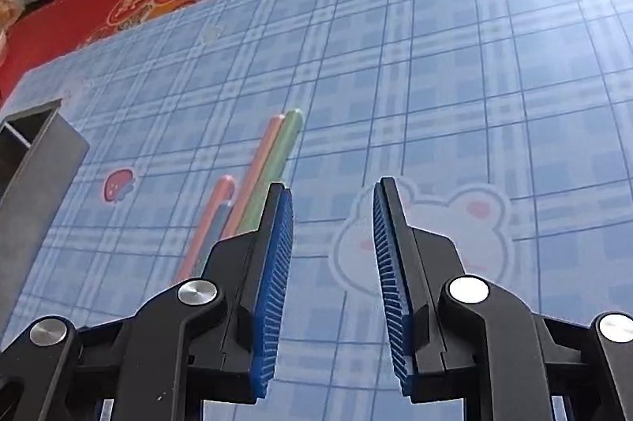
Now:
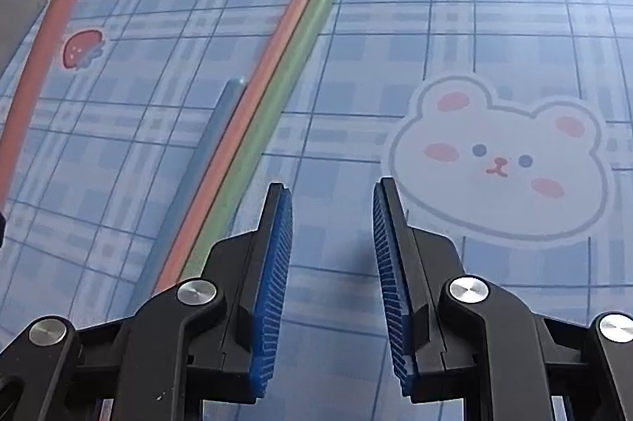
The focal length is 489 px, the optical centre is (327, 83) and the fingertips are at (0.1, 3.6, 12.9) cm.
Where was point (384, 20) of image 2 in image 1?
[337, 140]
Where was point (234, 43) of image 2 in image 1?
[226, 173]
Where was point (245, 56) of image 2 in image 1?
[234, 183]
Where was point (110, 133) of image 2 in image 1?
[141, 251]
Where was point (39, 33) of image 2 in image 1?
[84, 174]
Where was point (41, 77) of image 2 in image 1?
[88, 210]
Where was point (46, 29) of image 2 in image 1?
[89, 170]
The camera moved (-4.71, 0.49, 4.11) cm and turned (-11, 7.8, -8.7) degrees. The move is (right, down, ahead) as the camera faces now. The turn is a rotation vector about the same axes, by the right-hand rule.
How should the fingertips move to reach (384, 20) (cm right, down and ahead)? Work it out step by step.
Same point in image 1: (337, 140)
Lens distortion: small
With the camera's turn undone = (337, 140) rotated by (11, -7.8, 8.7) degrees = (269, 42)
Parallax in x = 269 - 384 = -115 px
Pixels from centre = 269 - 327 = -58 px
Depth = (focal length × move right - pixels from centre × move ahead) / parallax = (489 × (-4.71) - (-58) × 4.11) / (-115) = (-2303.19 - (-238.38)) / (-115) = -2064.81 / (-115) = 18.0 cm
Right of the camera = (x - centre x) × depth / focal length = (384 - 327) × 18.0 / 489 = 2.1 cm
Down from the camera = (y - centre y) × depth / focal length = (20 - 83) × 18.0 / 489 = -2.3 cm
From the fingertips = (right, down, depth) - fingertips = (2.1, -2.3, 18.0) - (0.1, 3.6, 12.9) = (2.0, -5.9, 5.1) cm
Between the fingers? no
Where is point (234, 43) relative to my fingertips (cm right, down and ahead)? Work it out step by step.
Same point in image 1: (226, 173)
Lens distortion: small
With the camera's turn undone = (226, 173) rotated by (11, -7.8, 8.7) degrees = (150, 58)
Parallax in x = 150 - 234 = -84 px
Pixels from centre = 150 - 327 = -177 px
Depth = (focal length × move right - pixels from centre × move ahead) / parallax = (489 × (-4.71) - (-177) × 4.11) / (-84) = (-2303.19 - (-727.47)) / (-84) = -1575.72 / (-84) = 18.8 cm
Right of the camera = (x - centre x) × depth / focal length = (234 - 327) × 18.8 / 489 = -3.6 cm
Down from the camera = (y - centre y) × depth / focal length = (43 - 83) × 18.8 / 489 = -1.5 cm
From the fingertips = (right, down, depth) - fingertips = (-3.6, -1.5, 18.8) - (0.1, 3.6, 12.9) = (-3.7, -5.1, 5.9) cm
Between the fingers? no
